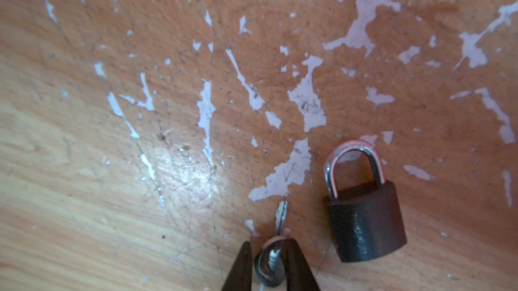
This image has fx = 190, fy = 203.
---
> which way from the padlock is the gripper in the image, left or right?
left
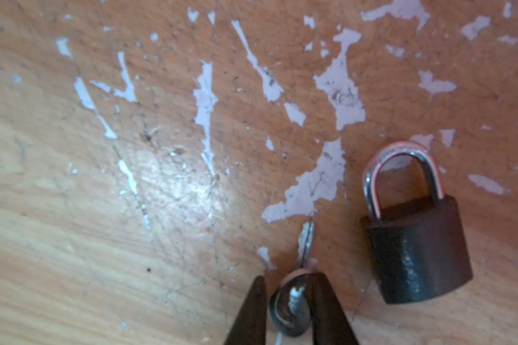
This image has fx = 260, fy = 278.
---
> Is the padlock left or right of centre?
right
